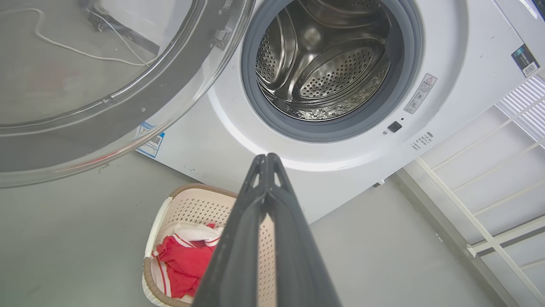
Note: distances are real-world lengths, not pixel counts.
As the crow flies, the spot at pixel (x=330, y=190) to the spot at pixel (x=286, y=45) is 51.1 cm.
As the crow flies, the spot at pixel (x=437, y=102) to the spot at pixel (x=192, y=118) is 52.8 cm.
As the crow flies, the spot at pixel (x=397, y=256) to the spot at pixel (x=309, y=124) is 94.0 cm.
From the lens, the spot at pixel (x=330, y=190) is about 59.2 cm away.
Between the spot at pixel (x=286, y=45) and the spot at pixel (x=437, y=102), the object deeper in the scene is the spot at pixel (x=286, y=45).
